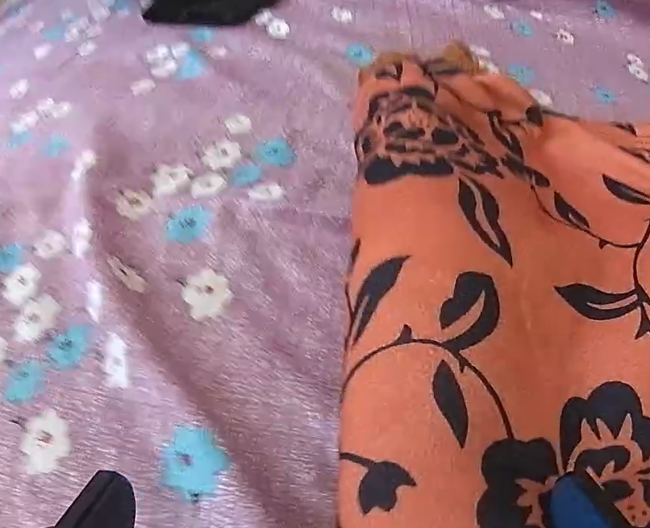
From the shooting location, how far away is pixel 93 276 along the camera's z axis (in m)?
0.205

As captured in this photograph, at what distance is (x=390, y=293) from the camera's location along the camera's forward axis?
0.434 ft

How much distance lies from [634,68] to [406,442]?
47.1 centimetres

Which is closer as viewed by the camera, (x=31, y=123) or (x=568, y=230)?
(x=568, y=230)

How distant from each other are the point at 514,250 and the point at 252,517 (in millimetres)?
116

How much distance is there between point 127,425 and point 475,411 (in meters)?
0.122

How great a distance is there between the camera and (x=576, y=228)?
172 millimetres

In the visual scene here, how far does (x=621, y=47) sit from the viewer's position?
417 millimetres

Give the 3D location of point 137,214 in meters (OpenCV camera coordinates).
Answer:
(-0.098, -0.028, 0.246)

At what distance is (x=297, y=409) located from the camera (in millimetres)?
170

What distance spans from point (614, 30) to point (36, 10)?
0.734 metres

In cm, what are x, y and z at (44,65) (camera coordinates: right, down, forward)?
(-28.5, -21.4, 42.3)

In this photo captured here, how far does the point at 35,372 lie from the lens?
0.178m

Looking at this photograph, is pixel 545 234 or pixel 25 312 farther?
pixel 25 312

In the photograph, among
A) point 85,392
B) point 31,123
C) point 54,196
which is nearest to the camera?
point 85,392

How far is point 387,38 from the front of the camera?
404mm

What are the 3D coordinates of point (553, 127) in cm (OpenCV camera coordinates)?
(11.6, -7.4, 23.0)

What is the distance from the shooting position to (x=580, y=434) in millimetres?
109

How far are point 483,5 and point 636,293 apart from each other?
411 mm

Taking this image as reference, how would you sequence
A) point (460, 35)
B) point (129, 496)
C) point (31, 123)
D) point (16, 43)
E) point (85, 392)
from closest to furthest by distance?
point (129, 496) < point (85, 392) < point (31, 123) < point (460, 35) < point (16, 43)

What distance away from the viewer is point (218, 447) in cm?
15.6

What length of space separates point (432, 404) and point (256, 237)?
0.143 meters
